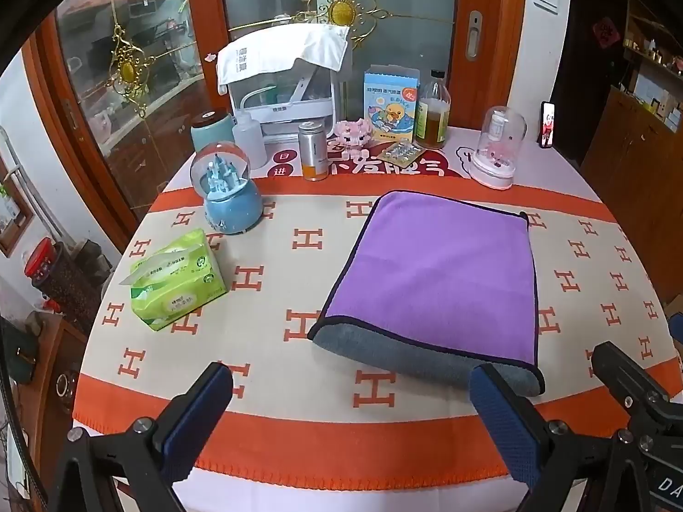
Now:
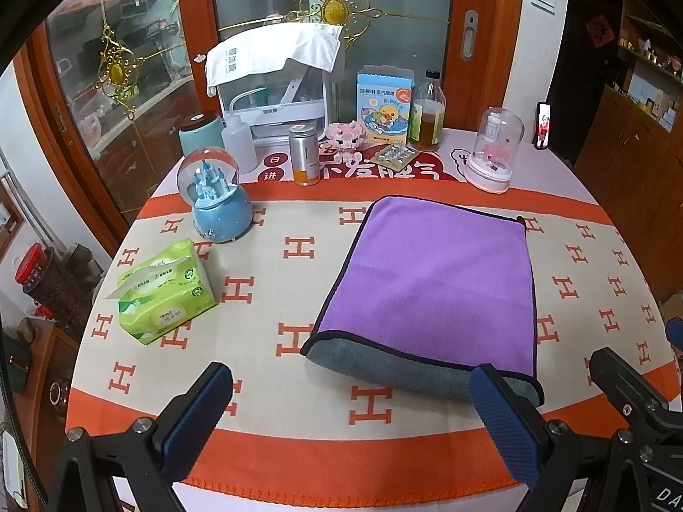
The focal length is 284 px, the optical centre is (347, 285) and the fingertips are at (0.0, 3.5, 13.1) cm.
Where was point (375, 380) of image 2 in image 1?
[379, 365]
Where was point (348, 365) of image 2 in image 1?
[353, 350]
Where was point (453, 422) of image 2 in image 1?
[454, 407]
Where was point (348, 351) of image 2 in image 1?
[352, 335]
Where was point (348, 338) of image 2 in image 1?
[353, 323]
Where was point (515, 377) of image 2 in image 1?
[516, 365]
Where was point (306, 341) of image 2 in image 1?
[312, 326]
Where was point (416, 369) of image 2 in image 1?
[419, 355]
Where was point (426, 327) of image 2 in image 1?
[428, 315]
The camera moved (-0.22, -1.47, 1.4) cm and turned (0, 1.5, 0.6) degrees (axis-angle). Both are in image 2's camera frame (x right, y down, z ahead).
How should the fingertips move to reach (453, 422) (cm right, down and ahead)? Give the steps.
Same point in image 1: (454, 407)
Lens distortion: too large to triangulate
Depth by eye ≈ 27.7 cm
Right of the camera ≈ 11.9 cm
Down from the camera ≈ 15.4 cm
Offset = (right, down, depth) − fingertips = (11.9, 15.4, 27.7) − (0.0, 3.5, 13.1) = (11.9, 11.9, 14.6) cm
Between the fingers? no
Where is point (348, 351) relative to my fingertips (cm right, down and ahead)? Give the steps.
Same point in image 1: (352, 335)
Lens distortion: small
Without the rotation = (352, 335) rotated by (0, -1.5, -0.6) degrees = (345, 335)
Disparity in y = 335 − 351 = -16 px
Pixels from centre = 335 − 285 = 50 px
Depth = (focal length × move down − pixels from centre × move ahead) ÷ disparity = (284 × (-1.47) − 50 × 1.4) ÷ (-16) = (-417.48 − 70) ÷ (-16) = -487.48 ÷ (-16) = 30.5 cm
Right of the camera = (x − centre x) × depth ÷ focal length = (348 − 347) × 30.5 ÷ 284 = 0.1 cm
Down from the camera = (y − centre y) × depth ÷ focal length = (351 − 285) × 30.5 ÷ 284 = 7.1 cm
Offset = (right, down, depth) − fingertips = (0.1, 7.1, 30.5) − (0.0, 3.5, 13.1) = (0.1, 3.6, 17.4) cm
Between the fingers? no
